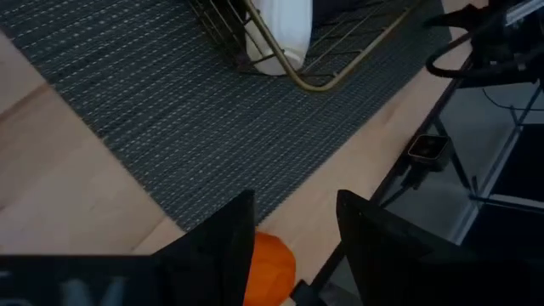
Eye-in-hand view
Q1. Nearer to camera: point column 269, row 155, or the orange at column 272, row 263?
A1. That's the orange at column 272, row 263.

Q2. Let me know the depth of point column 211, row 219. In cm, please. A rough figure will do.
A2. Its depth is about 8 cm.

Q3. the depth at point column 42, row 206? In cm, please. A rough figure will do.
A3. That's 21 cm.

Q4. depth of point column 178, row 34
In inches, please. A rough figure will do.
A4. I'd estimate 9 in.

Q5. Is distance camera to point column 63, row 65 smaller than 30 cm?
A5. Yep.

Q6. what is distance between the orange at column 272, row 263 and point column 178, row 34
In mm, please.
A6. Roughly 218 mm.

